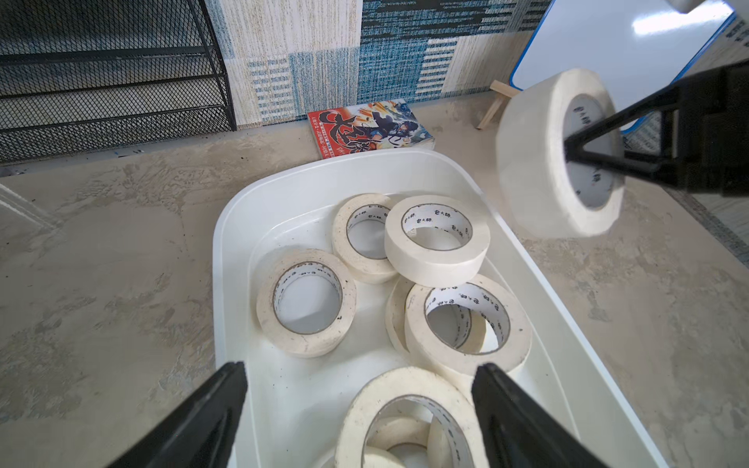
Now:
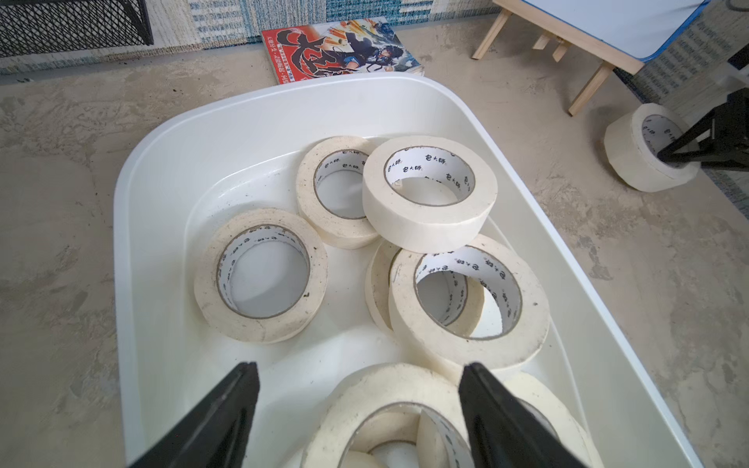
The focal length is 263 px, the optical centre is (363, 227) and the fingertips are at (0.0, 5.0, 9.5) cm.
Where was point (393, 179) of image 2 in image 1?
[409, 229]
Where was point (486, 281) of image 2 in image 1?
[485, 313]
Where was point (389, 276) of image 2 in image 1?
[404, 305]
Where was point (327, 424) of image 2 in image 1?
[354, 411]
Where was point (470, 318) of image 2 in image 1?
[474, 345]
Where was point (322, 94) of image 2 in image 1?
[353, 165]
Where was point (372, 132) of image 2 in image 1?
[392, 190]
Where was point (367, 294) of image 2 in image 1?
[387, 321]
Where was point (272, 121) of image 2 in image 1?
[317, 184]
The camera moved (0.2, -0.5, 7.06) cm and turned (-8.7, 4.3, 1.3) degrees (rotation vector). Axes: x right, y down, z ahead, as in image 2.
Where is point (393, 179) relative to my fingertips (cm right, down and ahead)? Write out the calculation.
Match in image 1: (409, 229)
Lens distortion: small
With the camera's turn undone = (409, 229) rotated by (8.7, -4.3, -1.3) degrees = (389, 188)
Parallax in y = 188 - 179 = 9 px, too small to triangulate
Estimated depth ~ 25.4 cm
Right of the camera ~ 2.9 cm
Down from the camera ~ -4.3 cm
From the fingertips = (right, down, depth) - fingertips = (2.9, -4.3, 25.4) - (0.0, 5.0, 9.5) = (2.9, -9.3, 15.9) cm
Would closing now pinch that exact spot? no
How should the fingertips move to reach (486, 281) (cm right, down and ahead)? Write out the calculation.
Match in image 1: (485, 313)
Lens distortion: small
With the camera's turn undone = (485, 313) rotated by (8.7, -4.3, -1.3) degrees = (459, 266)
Parallax in x = 459 - 486 = -27 px
Pixels from centre = 459 - 363 = 96 px
Depth = (focal length * move right - pixels from centre * move ahead) / parallax = (263 * 0.2 - 96 * 7.06) / (-27) = (52.6 - 677.76) / (-27) = -625.16 / (-27) = 23.2 cm
Right of the camera ~ 10.9 cm
Down from the camera ~ 4.5 cm
From the fingertips = (right, down, depth) - fingertips = (10.9, 4.5, 23.2) - (0.0, 5.0, 9.5) = (10.9, -0.5, 13.7) cm
Would closing now pinch that exact spot? no
